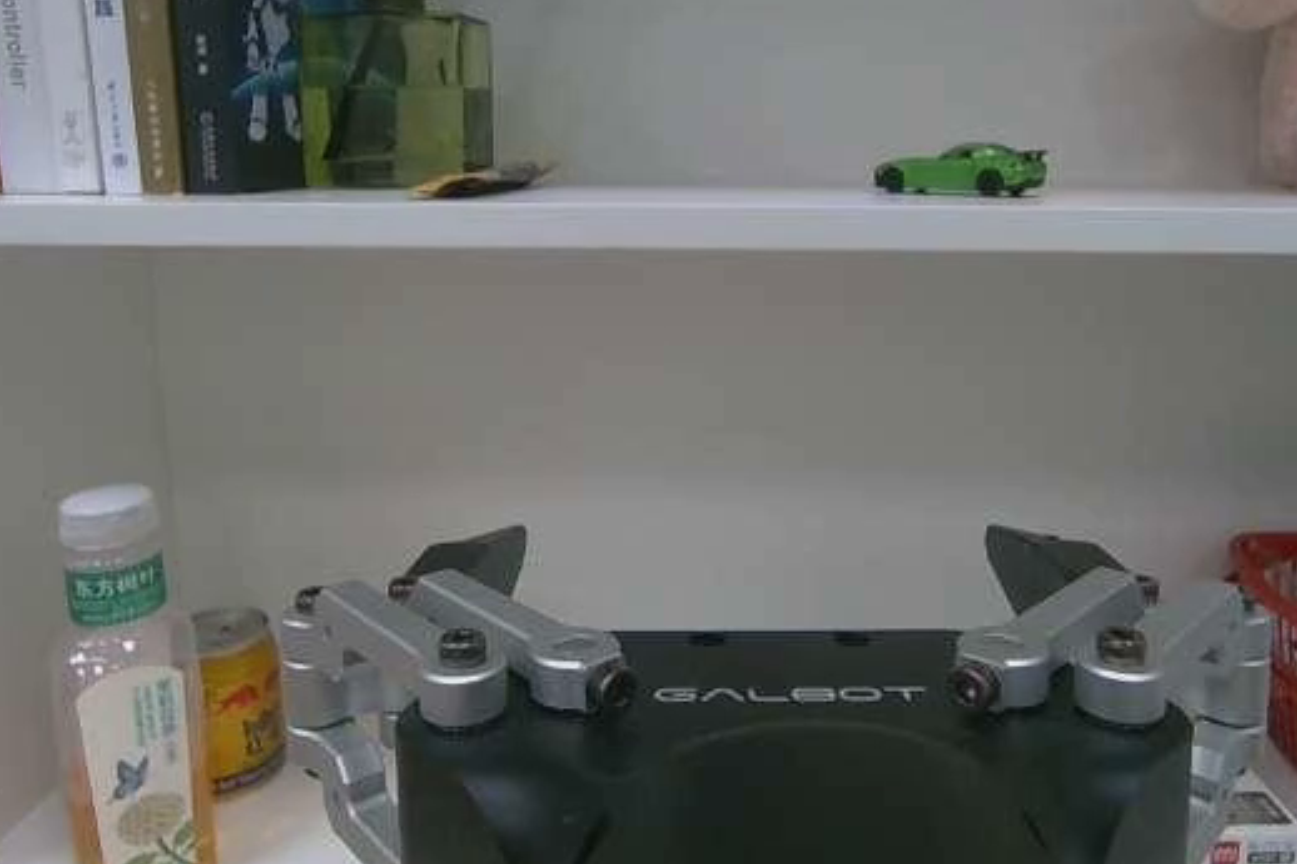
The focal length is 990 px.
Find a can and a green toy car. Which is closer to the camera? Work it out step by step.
Can: pixel (236, 692), depth ≈ 55.6 cm
Green toy car: pixel (962, 174), depth ≈ 46.2 cm
Compare the depths: 46.2 < 55.6
Closer: green toy car
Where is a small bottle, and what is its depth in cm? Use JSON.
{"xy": [126, 709], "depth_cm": 45.4}
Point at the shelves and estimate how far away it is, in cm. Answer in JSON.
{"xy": [764, 567], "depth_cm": 67.9}
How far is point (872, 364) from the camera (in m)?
0.651
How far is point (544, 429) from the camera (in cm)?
66.5
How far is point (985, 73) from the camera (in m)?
0.617
